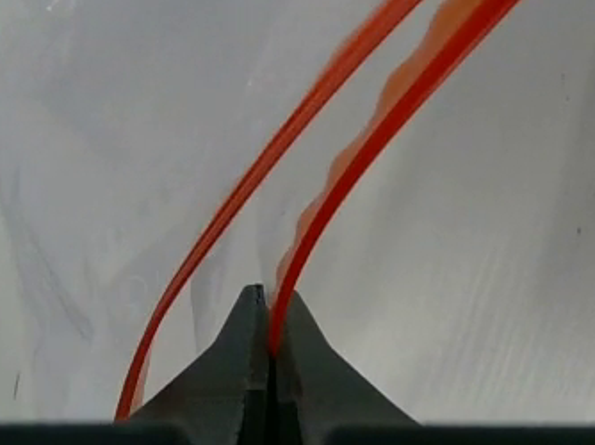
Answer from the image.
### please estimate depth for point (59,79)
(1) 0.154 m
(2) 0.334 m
2

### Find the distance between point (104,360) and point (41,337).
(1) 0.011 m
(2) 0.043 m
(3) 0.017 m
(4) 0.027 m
2

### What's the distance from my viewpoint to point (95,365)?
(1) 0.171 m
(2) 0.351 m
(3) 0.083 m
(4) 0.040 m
2

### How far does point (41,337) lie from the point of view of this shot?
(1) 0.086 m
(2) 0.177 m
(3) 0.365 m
3

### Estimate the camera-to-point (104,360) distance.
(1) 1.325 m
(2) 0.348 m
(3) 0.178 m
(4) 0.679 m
2

